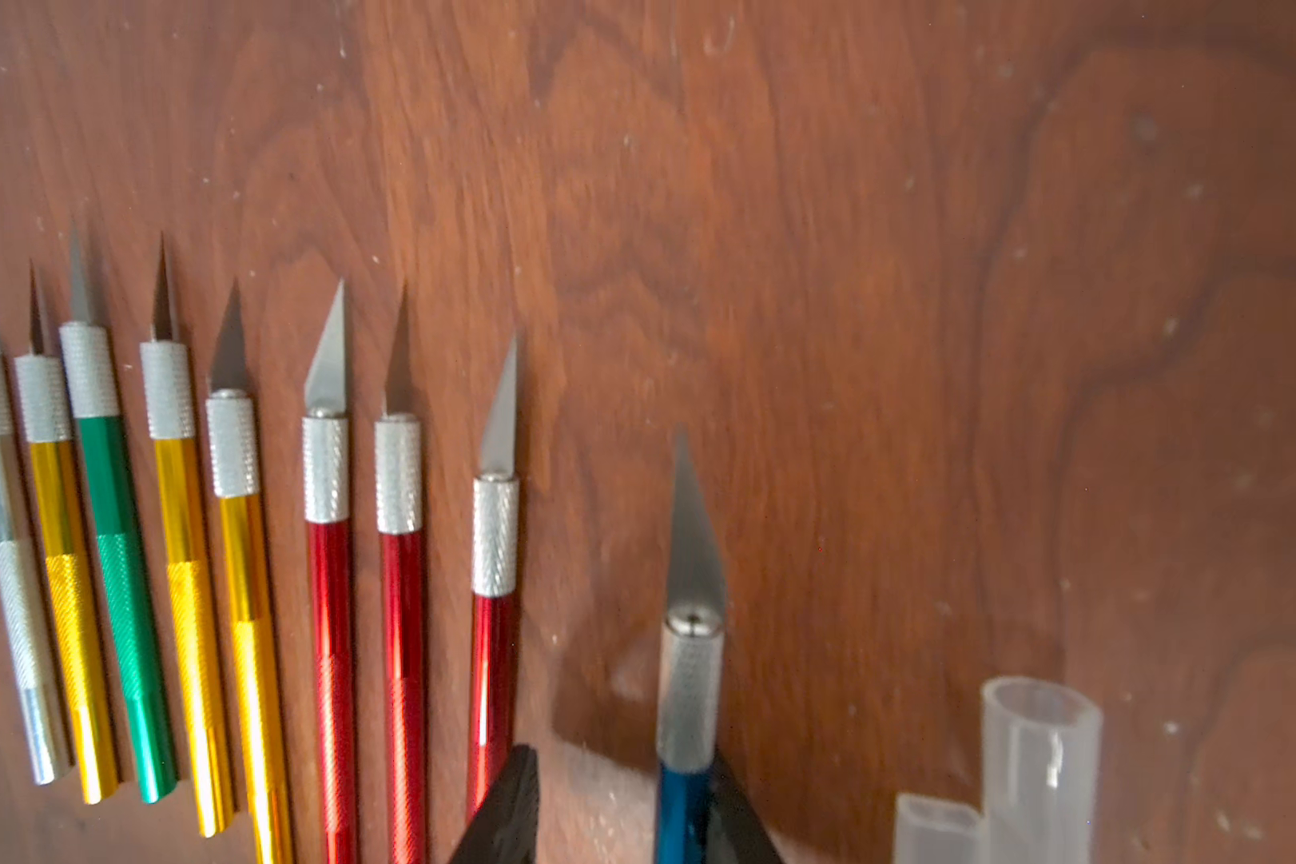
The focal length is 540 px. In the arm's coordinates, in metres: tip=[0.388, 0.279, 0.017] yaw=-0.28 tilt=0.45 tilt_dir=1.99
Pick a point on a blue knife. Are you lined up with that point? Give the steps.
Blue knife: at (685, 706)
Going straight down, the gripper lands at: (632, 750)
Offset right in the picture ≈ 0.011 m
Offset up in the picture ≈ 0.013 m
Picture right, in the arm's axes = (cos(yaw), sin(yaw)) = (cos(-0.28), sin(-0.28)) = (0.961, -0.276)
Picture up, in the arm's axes = (-sin(yaw), cos(yaw)) = (0.276, 0.961)
Move = offset right × picture right + offset up × picture up = 0.011 × (0.961, -0.276) + 0.013 × (0.276, 0.961) = (0.014, 0.009) m
New position = tip + move = (0.388, 0.279) + (0.014, 0.009) = (0.402, 0.288) m
Distance to move = √(0.014² + 0.009²) = 0.017 m
Lined up (within 0.02 m)? 0.017 < 0.02, so yes
